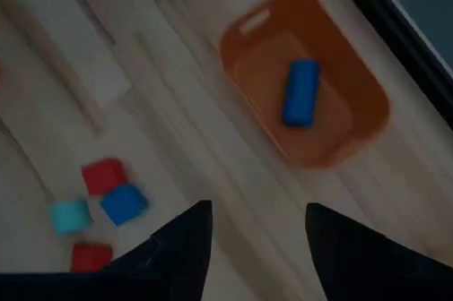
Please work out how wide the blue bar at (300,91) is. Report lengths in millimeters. I'd put it at 32 mm.
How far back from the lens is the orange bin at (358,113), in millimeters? I'd say 294 mm.
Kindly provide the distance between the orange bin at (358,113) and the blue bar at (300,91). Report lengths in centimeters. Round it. Straight line: 6 cm.
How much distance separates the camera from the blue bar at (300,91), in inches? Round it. Roughly 11 in.
